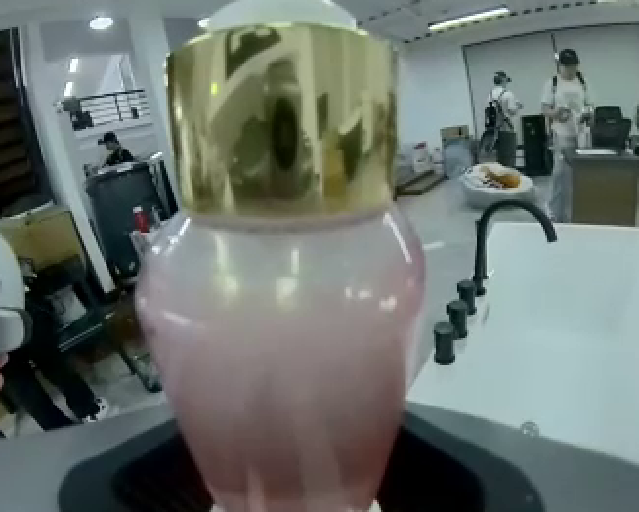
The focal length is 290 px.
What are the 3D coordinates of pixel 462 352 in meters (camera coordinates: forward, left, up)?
(0.618, -0.322, -0.216)

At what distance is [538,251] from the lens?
1074 mm

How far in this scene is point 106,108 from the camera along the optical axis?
6.29m

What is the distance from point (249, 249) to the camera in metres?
0.05

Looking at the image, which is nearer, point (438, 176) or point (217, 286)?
point (217, 286)

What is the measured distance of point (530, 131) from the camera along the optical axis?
4164 millimetres

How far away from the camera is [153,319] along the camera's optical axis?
0.175 feet

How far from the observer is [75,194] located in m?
1.79

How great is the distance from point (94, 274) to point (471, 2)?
5915mm

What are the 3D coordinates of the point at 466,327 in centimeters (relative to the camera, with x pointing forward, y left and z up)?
(65.1, -34.5, -16.6)

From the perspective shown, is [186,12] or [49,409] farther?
[186,12]

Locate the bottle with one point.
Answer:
[274, 339]

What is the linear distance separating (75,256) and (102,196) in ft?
3.27

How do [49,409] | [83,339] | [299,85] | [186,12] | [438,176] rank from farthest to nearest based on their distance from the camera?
[438,176], [186,12], [83,339], [49,409], [299,85]

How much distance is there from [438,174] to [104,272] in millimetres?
5634

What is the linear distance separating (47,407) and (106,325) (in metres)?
0.59

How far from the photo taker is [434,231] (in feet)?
9.72

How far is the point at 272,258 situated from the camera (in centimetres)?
5.0
